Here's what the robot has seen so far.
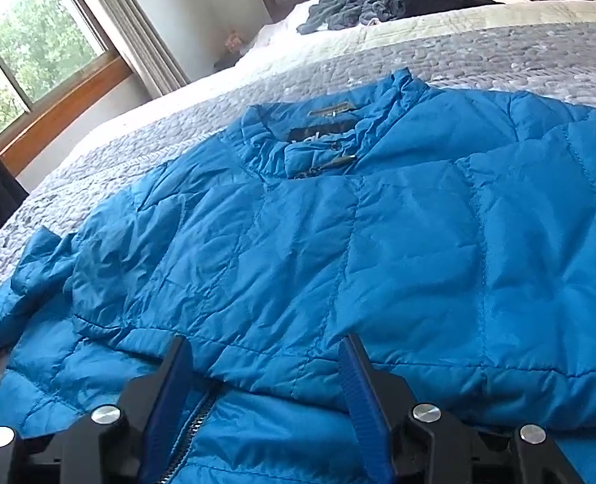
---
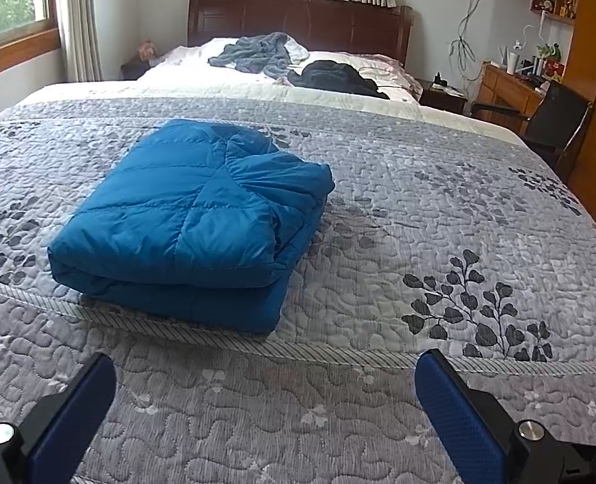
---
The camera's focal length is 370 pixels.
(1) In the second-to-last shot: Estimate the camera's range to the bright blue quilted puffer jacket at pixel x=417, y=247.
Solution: 16.3 cm
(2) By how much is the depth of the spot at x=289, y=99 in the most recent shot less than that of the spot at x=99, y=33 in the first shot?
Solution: 99.4 cm
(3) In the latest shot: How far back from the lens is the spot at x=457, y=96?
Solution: 269.7 cm
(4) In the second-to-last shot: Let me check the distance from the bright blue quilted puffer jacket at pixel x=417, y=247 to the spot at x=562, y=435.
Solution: 10.3 cm
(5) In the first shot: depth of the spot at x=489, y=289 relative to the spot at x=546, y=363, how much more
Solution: 3.3 cm
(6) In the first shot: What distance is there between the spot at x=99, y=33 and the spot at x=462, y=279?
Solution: 256.1 cm
